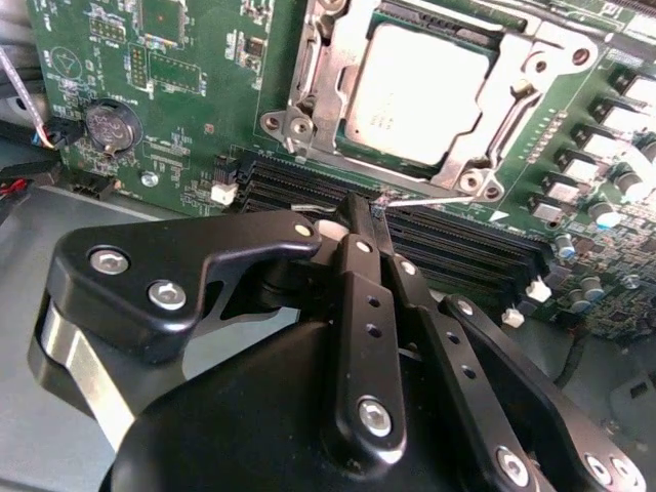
The breadth of the dull silver square cpu is about 4.3 cm.
The picture puts the dull silver square cpu at a depth of 13.7 cm.
